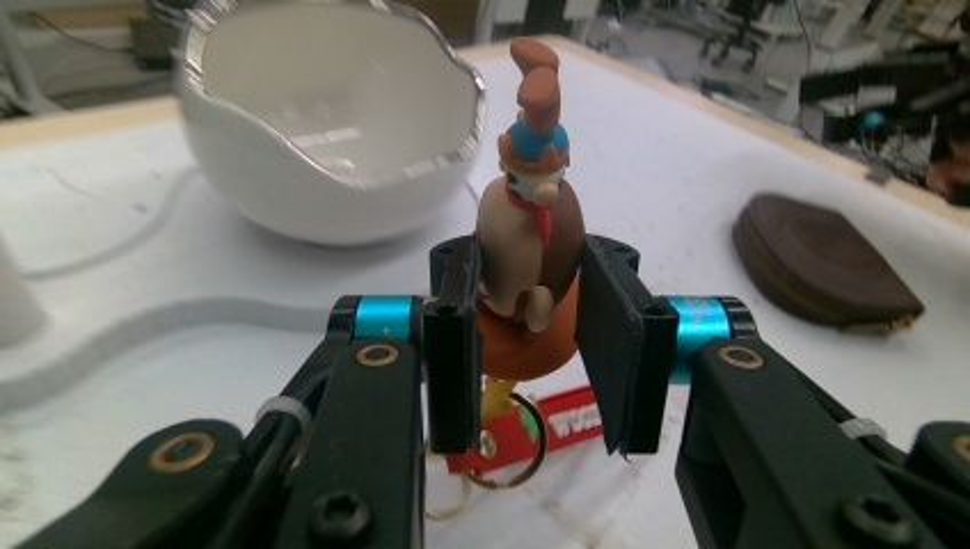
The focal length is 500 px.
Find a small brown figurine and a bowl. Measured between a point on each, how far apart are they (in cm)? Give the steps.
Small brown figurine: at (529, 232), depth ~ 11.1 cm
Bowl: at (332, 94), depth ~ 28.3 cm
Offset across the image ~ 13.5 cm
Depth offset = 28.3 - 11.1 = 17.2 cm
Total distance = sqrt(offset across the image**2 + depth offset**2) = sqrt(13.5**2 + 17.2**2) = 21.9 cm
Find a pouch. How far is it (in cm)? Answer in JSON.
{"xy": [817, 268], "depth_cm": 29.0}
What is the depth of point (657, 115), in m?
0.513
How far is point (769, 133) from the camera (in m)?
0.543
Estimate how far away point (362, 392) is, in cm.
6.5
